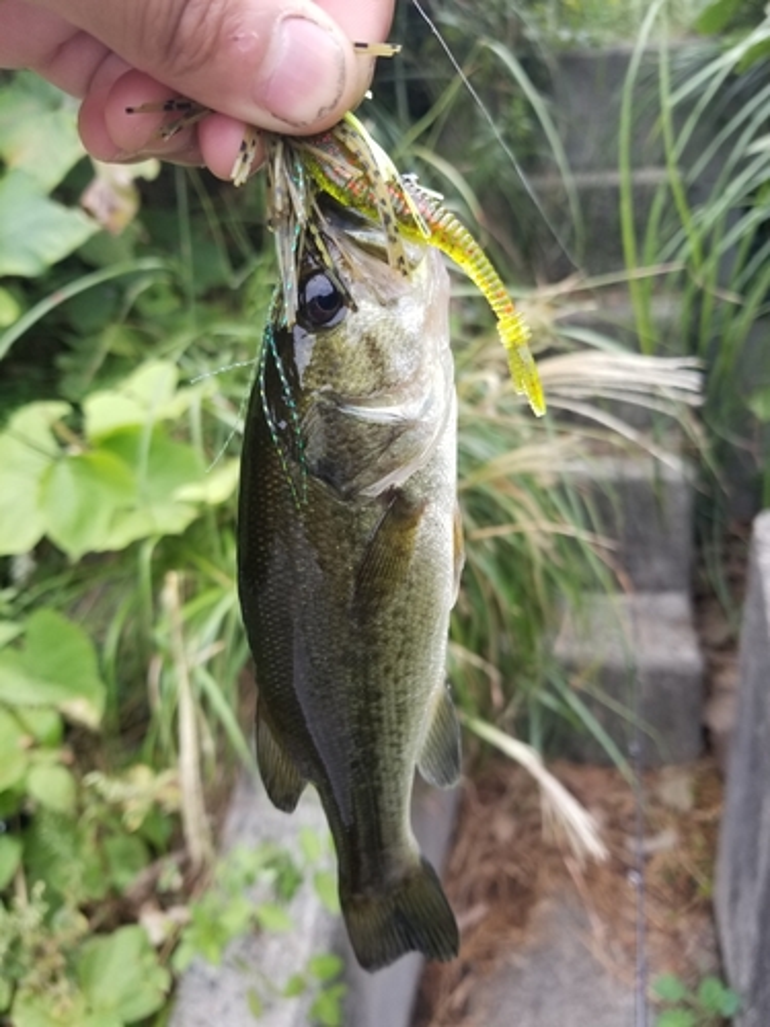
Along its longest axis, the largemouth bass measures 153 mm.
Side to side, the width of the largemouth bass is about 45 mm.
The direct distance between the largemouth bass at pixel (356, 569) and the fishing lure at pixel (372, 200) works out to 75 mm.
